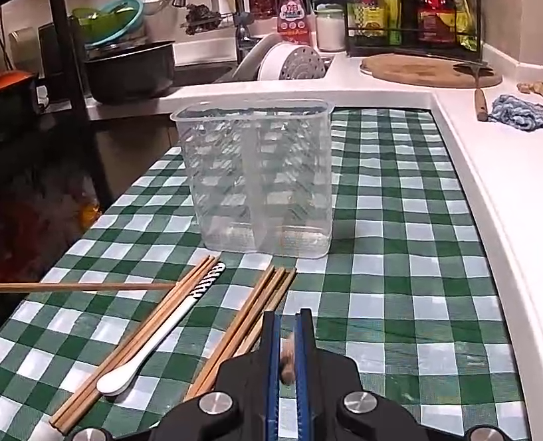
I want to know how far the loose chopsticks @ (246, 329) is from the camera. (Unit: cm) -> 33.8 cm
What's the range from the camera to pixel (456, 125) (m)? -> 0.567 m
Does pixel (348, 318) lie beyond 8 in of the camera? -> yep
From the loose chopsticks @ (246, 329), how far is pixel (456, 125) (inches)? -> 17.6 in
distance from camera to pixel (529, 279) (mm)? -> 271 mm
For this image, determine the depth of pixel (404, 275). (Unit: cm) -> 37.7 cm
